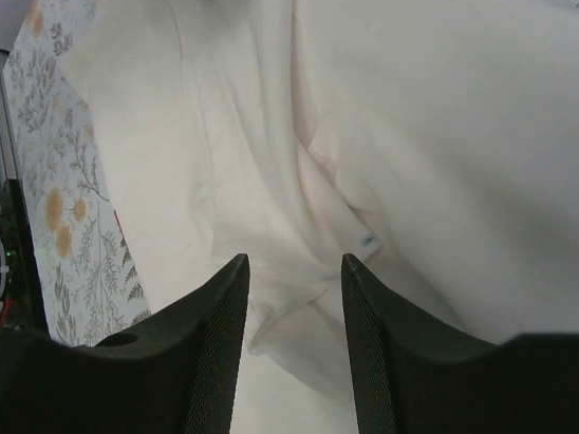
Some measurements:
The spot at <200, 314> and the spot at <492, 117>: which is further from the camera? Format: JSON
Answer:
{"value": "spot at <492, 117>"}
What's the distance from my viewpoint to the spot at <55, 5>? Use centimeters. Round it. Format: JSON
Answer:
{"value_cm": 43}
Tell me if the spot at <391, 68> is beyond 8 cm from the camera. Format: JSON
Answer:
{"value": true}
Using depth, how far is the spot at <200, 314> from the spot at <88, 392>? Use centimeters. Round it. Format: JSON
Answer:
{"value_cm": 5}
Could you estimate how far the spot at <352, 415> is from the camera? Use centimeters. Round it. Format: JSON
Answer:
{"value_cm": 17}
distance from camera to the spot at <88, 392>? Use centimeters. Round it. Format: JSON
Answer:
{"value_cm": 4}
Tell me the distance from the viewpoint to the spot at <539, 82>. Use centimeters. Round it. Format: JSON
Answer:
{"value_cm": 14}
